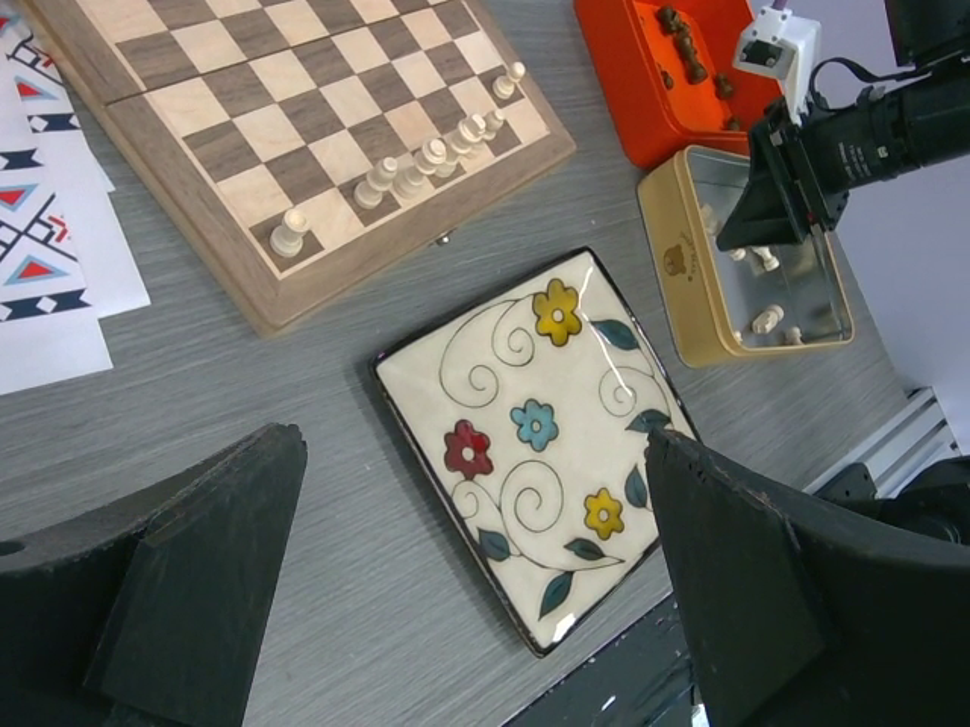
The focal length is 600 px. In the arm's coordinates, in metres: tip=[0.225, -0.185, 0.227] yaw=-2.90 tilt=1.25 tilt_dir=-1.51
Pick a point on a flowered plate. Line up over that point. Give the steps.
Flowered plate: at (531, 400)
Where the gripper would land: (290, 508)
Error right in the image ≈ 0.151 m
Error up in the image ≈ 0.077 m
Image right, in the arm's axes = (cos(yaw), sin(yaw)) = (cos(-2.90), sin(-2.90)) = (-0.971, -0.239)
Image up, in the arm's axes = (-sin(yaw), cos(yaw)) = (0.239, -0.971)
Move = error right × image right + error up × image up = 0.151 × (-0.971, -0.239) + 0.077 × (0.239, -0.971) = (-0.128, -0.111) m
Goal = tip + move = (0.225, -0.185) + (-0.128, -0.111) = (0.097, -0.296) m
Length of the move = √((-0.128)² + (-0.111)²) = 0.169 m
Already lined up (within 0.02 m)? 0.169 ≥ 0.02, so no
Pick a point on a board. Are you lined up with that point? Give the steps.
Board: at (250, 109)
Where the gripper would land: (290, 508)
Error right in the image ≈ -0.052 m
Error up in the image ≈ 0.220 m
Image right, in the arm's axes = (cos(yaw), sin(yaw)) = (cos(-2.90), sin(-2.90)) = (-0.971, -0.239)
Image up, in the arm's axes = (-sin(yaw), cos(yaw)) = (0.239, -0.971)
Move = error right × image right + error up × image up = -0.052 × (-0.971, -0.239) + 0.220 × (0.239, -0.971) = (0.103, -0.201) m
Goal = tip + move = (0.225, -0.185) + (0.103, -0.201) = (0.328, -0.386) m
Length of the move = √(0.103² + (-0.201)²) = 0.226 m
Lined up (within 0.02 m)? 0.226 ≥ 0.02, so no
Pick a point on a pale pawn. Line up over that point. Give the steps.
Pale pawn: at (288, 235)
Where the gripper would land: (290, 508)
Error right in the image ≈ -0.025 m
Error up in the image ≈ 0.137 m
Image right, in the arm's axes = (cos(yaw), sin(yaw)) = (cos(-2.90), sin(-2.90)) = (-0.971, -0.239)
Image up, in the arm's axes = (-sin(yaw), cos(yaw)) = (0.239, -0.971)
Move = error right × image right + error up × image up = -0.025 × (-0.971, -0.239) + 0.137 × (0.239, -0.971) = (0.057, -0.127) m
Goal = tip + move = (0.225, -0.185) + (0.057, -0.127) = (0.282, -0.312) m
Length of the move = √(0.057² + (-0.127)²) = 0.139 m
Already lined up (within 0.02 m)? 0.139 ≥ 0.02, so no
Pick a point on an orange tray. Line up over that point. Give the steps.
Orange tray: at (658, 120)
Where the gripper would land: (290, 508)
Error right in the image ≈ 0.259 m
Error up in the image ≈ 0.325 m
Image right, in the arm's axes = (cos(yaw), sin(yaw)) = (cos(-2.90), sin(-2.90)) = (-0.971, -0.239)
Image up, in the arm's axes = (-sin(yaw), cos(yaw)) = (0.239, -0.971)
Move = error right × image right + error up × image up = 0.259 × (-0.971, -0.239) + 0.325 × (0.239, -0.971) = (-0.174, -0.377) m
Goal = tip + move = (0.225, -0.185) + (-0.174, -0.377) = (0.051, -0.562) m
Length of the move = √((-0.174)² + (-0.377)²) = 0.415 m
Already lined up (within 0.02 m)? 0.415 ≥ 0.02, so no
